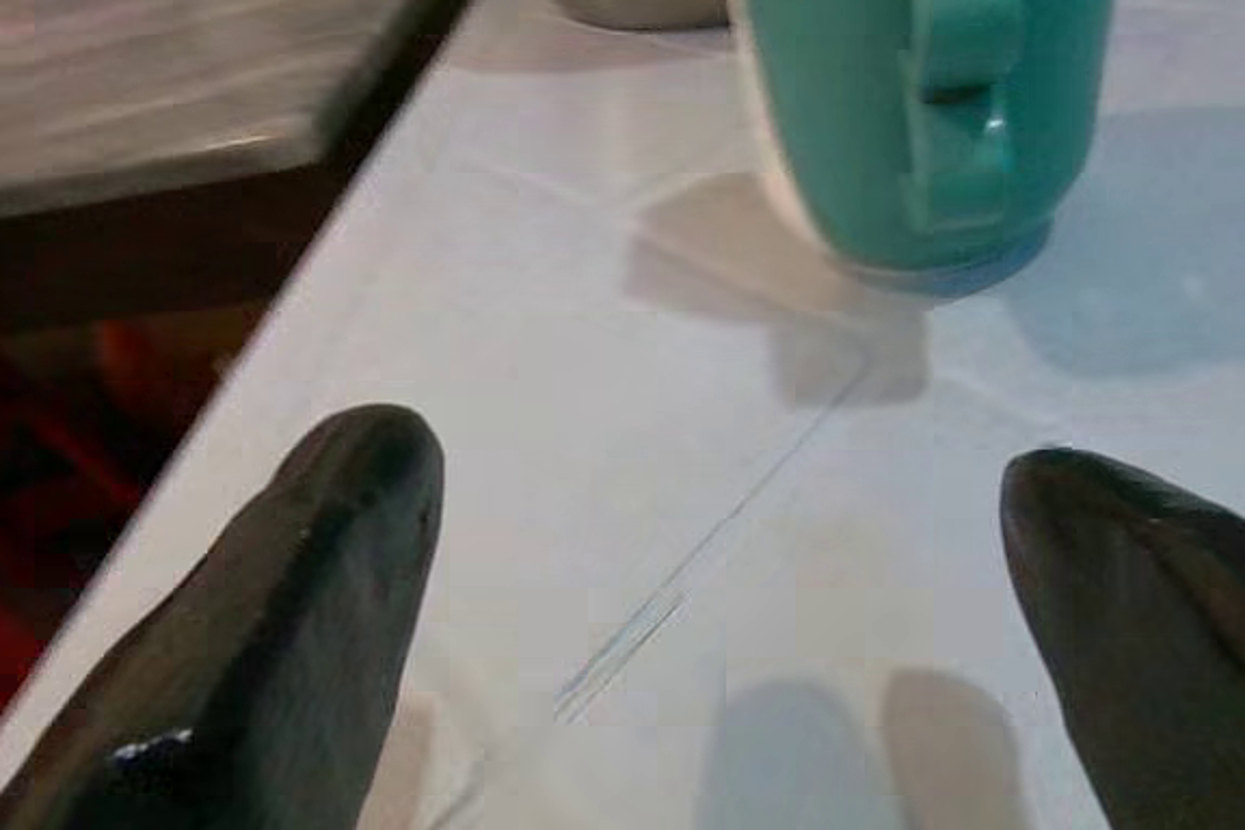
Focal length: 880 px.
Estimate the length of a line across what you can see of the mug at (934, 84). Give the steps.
Physical span ≈ 7.0 cm
Endpoints: (748, 84), (1099, 84)
Apparent span = 1099 − 748 = 351 px
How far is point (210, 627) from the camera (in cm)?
6.4
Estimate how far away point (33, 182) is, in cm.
39.3
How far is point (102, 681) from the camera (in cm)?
6.2
